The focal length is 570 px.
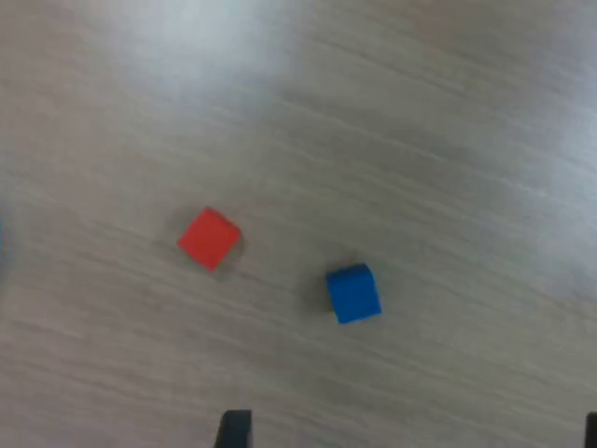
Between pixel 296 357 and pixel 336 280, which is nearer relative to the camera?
pixel 336 280

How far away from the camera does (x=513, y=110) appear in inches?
13.20

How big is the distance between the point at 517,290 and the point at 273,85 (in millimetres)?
191

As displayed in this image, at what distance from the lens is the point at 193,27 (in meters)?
0.33

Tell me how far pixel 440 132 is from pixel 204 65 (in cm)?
14.2

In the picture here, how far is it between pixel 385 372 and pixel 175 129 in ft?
0.63

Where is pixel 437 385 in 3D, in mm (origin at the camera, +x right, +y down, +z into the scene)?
(86, 98, 353)

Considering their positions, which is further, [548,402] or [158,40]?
[548,402]

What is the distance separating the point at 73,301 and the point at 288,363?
0.438 ft

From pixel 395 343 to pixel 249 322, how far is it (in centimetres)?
9.0

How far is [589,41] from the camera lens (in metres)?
0.33

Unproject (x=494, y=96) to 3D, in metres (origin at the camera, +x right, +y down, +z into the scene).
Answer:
(0.115, -0.075, 0.334)

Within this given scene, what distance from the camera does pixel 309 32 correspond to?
327mm

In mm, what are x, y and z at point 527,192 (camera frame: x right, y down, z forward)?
(136, -20, 341)

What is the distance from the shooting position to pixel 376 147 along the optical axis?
0.34 m

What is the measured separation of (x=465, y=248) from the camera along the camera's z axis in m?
0.34

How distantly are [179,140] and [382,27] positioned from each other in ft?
0.44

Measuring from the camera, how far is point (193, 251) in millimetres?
312

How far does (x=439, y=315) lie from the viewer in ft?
1.14

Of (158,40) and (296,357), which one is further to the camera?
(296,357)

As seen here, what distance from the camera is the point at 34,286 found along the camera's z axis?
33.8 centimetres
